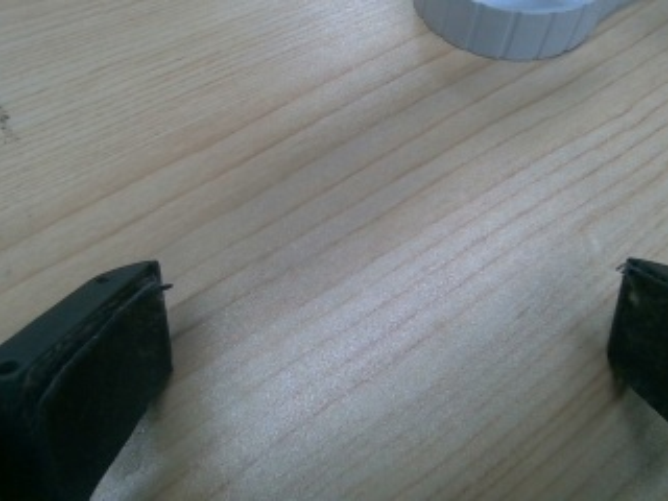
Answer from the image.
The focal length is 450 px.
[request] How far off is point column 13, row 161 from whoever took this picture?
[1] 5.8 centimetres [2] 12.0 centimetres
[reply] [2] 12.0 centimetres
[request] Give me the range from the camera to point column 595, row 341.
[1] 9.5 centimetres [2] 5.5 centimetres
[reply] [1] 9.5 centimetres
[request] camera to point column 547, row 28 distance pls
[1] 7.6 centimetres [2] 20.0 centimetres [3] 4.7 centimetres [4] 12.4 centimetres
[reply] [4] 12.4 centimetres
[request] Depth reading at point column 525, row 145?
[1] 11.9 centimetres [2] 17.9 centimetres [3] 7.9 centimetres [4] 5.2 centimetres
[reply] [1] 11.9 centimetres
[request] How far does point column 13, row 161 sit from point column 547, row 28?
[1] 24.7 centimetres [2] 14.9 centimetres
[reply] [2] 14.9 centimetres
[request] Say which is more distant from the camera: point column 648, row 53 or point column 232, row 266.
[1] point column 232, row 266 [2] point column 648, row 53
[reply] [2] point column 648, row 53
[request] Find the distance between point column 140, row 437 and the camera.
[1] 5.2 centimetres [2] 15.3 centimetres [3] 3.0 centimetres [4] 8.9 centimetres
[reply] [4] 8.9 centimetres
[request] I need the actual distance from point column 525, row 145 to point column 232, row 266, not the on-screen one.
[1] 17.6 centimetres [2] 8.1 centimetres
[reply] [2] 8.1 centimetres
